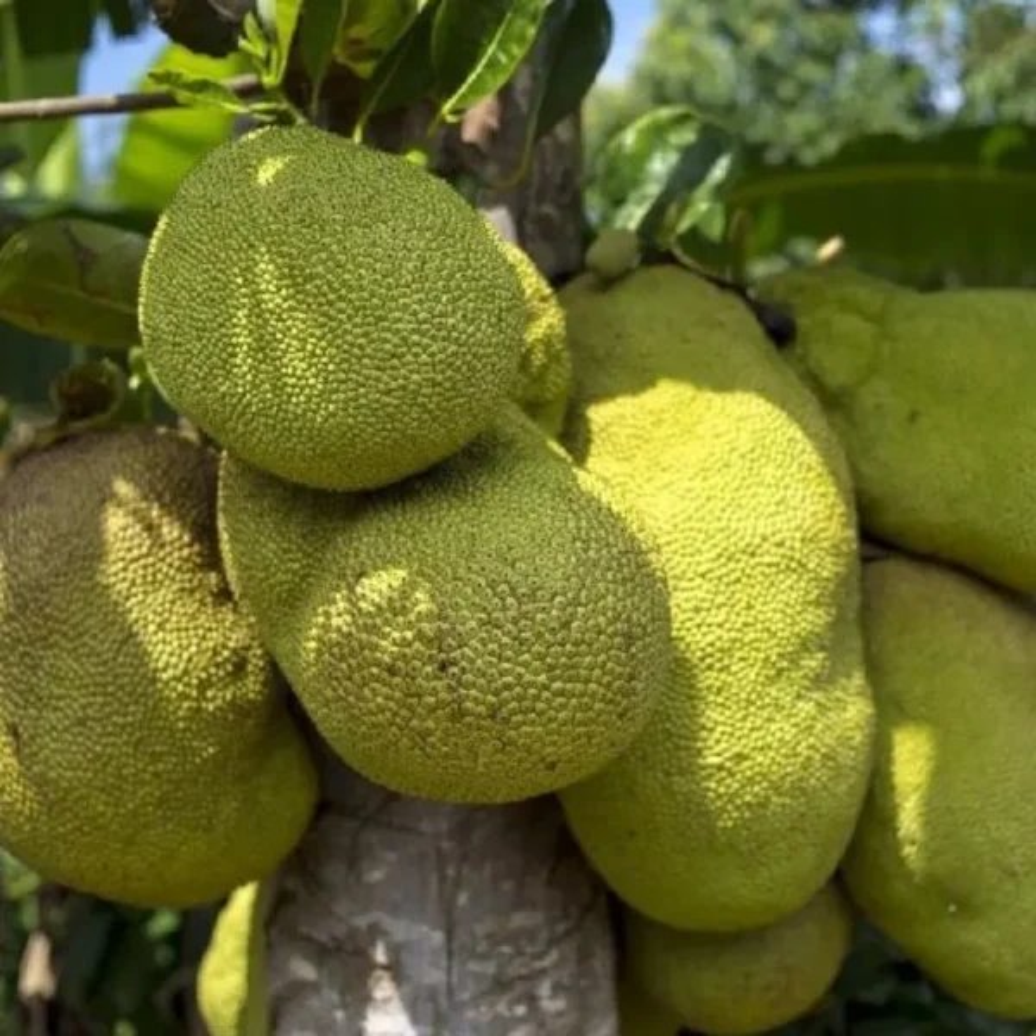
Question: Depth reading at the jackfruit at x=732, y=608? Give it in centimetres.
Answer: 170

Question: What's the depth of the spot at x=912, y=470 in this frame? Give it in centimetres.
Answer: 186

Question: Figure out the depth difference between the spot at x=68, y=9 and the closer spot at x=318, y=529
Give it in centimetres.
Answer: 69

